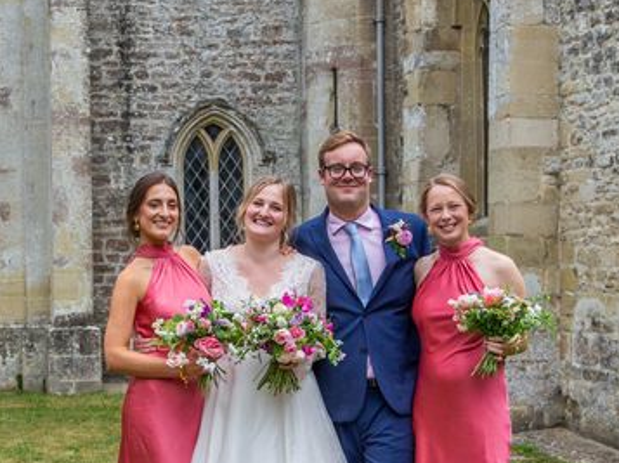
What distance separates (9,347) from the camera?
55.1ft

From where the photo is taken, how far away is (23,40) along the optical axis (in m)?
16.9

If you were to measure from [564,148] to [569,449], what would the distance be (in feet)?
8.53

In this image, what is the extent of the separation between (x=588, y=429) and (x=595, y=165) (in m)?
2.19

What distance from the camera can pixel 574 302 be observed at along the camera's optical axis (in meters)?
11.2

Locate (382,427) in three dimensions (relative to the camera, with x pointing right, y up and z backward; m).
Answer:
(0.29, -0.77, -5.19)

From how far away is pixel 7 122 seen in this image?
16.9 m

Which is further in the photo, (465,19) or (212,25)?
(212,25)

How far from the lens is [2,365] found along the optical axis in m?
16.8

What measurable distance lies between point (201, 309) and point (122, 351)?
1.68 feet

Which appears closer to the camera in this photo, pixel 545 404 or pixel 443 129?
pixel 545 404

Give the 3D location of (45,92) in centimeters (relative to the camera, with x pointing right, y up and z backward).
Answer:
(-335, 176, -1677)

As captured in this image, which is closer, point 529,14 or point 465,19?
point 529,14

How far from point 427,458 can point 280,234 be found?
3.47 feet

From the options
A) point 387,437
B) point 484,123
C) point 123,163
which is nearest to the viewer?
point 387,437

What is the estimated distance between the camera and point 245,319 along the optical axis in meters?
4.96

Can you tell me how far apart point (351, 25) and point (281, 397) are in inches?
438

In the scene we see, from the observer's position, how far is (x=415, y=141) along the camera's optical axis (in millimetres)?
14326

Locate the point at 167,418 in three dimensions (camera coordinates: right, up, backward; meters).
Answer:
(-0.57, -0.74, -5.28)

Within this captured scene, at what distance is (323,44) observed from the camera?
631 inches

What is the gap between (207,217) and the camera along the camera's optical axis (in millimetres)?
17276

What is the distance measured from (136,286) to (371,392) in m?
1.04

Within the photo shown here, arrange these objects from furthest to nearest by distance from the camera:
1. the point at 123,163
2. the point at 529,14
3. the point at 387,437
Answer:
1. the point at 123,163
2. the point at 529,14
3. the point at 387,437
